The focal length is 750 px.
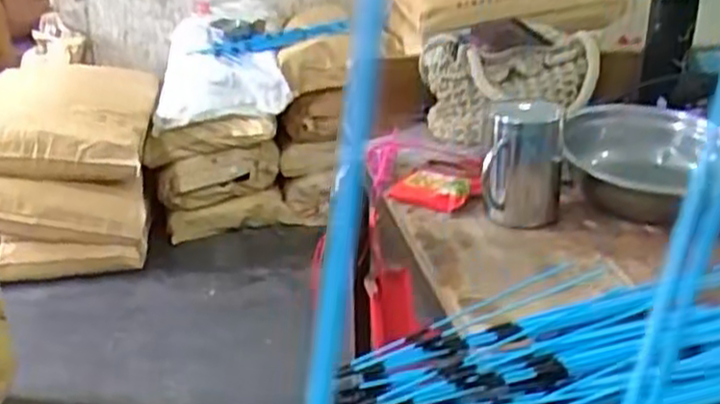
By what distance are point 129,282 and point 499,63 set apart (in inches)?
74.88

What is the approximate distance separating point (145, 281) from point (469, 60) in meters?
1.818

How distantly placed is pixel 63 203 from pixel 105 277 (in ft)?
1.040

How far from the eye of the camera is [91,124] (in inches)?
105.10

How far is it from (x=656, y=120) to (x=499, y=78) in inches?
8.69

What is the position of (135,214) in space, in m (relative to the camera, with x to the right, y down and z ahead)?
(-0.745, 0.043, 2.497)

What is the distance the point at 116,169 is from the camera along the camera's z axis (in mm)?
2427

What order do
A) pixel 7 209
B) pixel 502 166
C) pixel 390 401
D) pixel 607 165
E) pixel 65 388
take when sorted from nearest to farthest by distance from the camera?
pixel 390 401 → pixel 502 166 → pixel 607 165 → pixel 65 388 → pixel 7 209

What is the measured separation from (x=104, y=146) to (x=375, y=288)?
1437 millimetres

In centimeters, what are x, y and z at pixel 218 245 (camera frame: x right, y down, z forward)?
(-53.9, 16.7, 288.0)

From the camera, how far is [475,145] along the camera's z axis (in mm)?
972

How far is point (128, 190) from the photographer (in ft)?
8.073

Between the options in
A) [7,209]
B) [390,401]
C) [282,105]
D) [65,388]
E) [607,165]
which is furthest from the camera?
[282,105]

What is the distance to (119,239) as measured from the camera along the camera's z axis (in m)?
2.489

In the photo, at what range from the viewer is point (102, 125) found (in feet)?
8.882

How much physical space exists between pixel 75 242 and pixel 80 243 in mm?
28

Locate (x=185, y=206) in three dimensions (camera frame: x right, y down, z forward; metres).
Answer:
(-0.677, 0.017, 2.920)

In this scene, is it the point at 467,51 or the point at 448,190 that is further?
the point at 467,51

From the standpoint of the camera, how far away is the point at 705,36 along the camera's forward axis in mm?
1170

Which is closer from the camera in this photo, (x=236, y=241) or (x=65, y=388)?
(x=65, y=388)

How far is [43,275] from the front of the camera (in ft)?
8.486

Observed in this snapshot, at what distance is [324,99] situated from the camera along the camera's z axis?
8.998 feet

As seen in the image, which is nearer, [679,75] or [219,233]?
[679,75]
